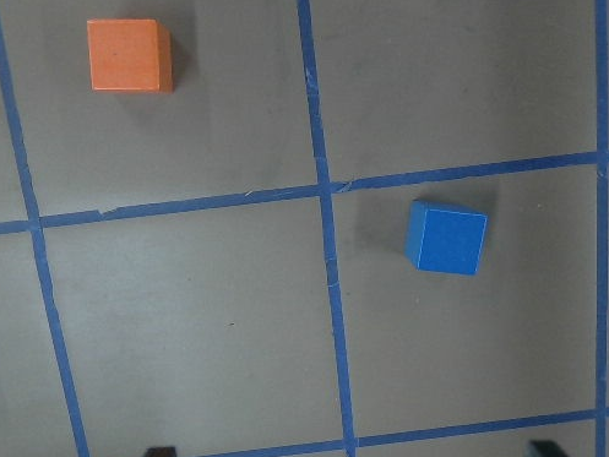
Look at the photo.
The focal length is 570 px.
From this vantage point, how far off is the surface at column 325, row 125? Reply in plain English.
The surface at column 325, row 125 has a depth from the camera of 478 millimetres.
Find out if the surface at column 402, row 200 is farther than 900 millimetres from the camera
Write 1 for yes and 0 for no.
0
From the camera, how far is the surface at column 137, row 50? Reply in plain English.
The scene depth at the surface at column 137, row 50 is 418 millimetres.
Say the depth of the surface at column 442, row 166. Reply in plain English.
In camera coordinates, the surface at column 442, row 166 has a depth of 487 millimetres.
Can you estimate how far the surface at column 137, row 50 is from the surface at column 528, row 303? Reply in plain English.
A string stretched from the surface at column 528, row 303 to the surface at column 137, row 50 would measure 388 millimetres.
